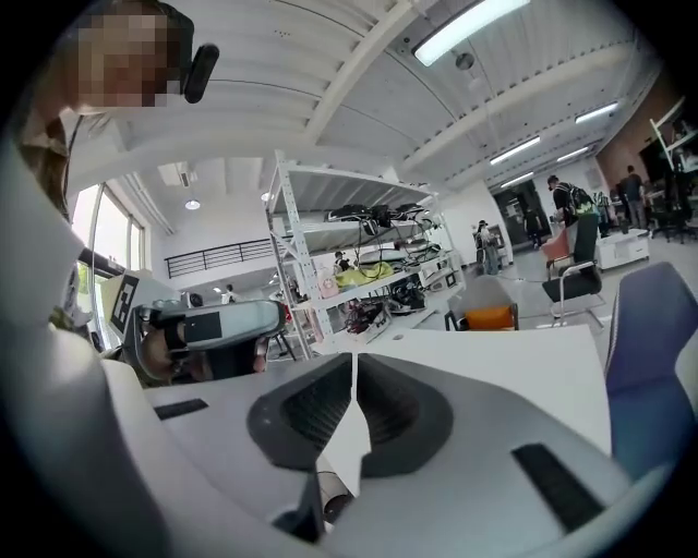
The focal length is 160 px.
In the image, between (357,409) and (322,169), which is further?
(322,169)

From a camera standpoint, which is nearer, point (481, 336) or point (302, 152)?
point (481, 336)

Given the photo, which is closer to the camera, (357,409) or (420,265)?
(357,409)

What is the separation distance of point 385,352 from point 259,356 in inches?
23.83

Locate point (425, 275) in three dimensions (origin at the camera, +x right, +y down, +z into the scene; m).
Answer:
(1.078, 0.058, 2.377)

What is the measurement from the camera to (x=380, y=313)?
1.23 metres

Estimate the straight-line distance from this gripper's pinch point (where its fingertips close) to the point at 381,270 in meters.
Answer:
1.08

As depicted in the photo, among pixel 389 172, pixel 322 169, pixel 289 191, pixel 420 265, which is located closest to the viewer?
pixel 289 191

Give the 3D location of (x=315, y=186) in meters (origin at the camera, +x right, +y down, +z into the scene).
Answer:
(-0.301, -0.653, 1.169)

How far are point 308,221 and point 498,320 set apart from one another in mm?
1812

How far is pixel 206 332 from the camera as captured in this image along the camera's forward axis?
9.4 centimetres

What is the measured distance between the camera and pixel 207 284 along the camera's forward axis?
504.5cm

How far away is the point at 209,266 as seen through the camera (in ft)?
16.81

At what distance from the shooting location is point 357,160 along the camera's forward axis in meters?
2.10

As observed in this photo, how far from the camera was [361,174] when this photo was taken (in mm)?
1227

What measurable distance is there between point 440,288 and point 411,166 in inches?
90.12

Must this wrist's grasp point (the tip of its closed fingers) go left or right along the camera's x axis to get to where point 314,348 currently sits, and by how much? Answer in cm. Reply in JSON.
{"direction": "left", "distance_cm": 31.1}

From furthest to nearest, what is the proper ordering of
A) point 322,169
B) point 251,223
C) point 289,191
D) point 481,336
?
point 251,223
point 322,169
point 289,191
point 481,336

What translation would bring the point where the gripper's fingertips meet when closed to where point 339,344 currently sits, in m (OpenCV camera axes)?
(-0.103, 0.486, 1.031)

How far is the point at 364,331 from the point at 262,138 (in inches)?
80.21

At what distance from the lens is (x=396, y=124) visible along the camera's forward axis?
1772 millimetres

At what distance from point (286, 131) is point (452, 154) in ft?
10.08

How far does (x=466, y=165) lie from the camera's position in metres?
3.10

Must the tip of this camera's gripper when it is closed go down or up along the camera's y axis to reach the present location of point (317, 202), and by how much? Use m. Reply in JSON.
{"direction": "up", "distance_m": 0.693}

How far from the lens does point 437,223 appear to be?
1.62m

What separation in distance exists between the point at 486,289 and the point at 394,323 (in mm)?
771

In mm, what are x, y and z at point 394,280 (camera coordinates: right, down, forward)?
(286, 67, 1167)
